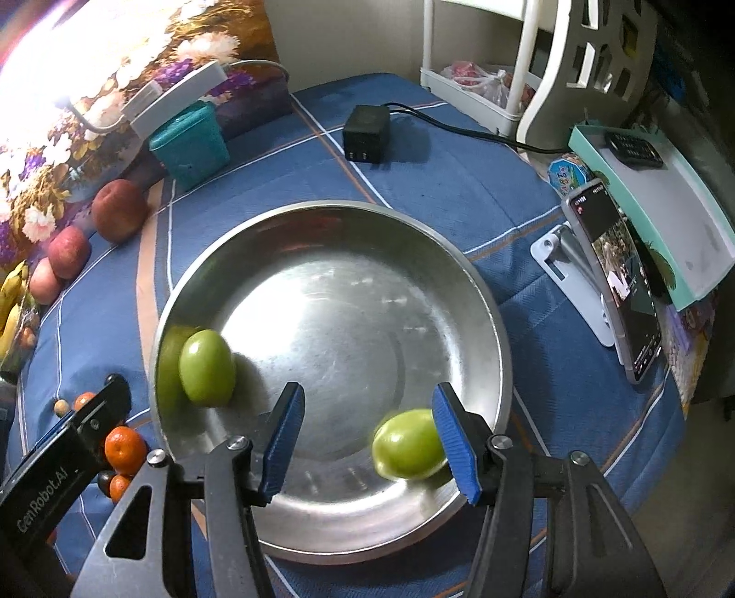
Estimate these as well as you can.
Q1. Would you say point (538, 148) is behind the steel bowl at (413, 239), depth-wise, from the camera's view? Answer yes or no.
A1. Yes

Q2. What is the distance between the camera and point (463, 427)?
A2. It's roughly 8.1 cm from the lens.

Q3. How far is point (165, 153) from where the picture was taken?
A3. The depth is 20.7 cm.

